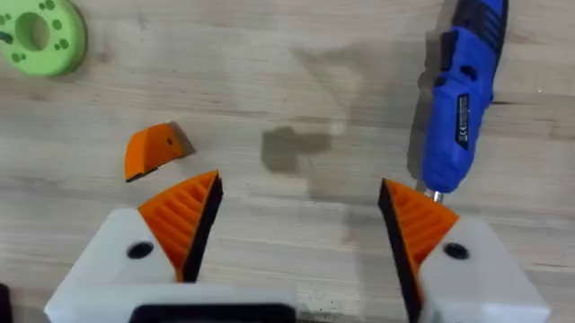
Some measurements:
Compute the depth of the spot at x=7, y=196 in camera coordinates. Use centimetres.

40.4 centimetres.

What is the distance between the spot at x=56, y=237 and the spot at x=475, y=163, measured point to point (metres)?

0.504 metres.

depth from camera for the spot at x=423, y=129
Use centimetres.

34.6 centimetres.

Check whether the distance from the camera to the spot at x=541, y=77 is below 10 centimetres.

No.

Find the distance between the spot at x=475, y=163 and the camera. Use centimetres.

35.0 centimetres.

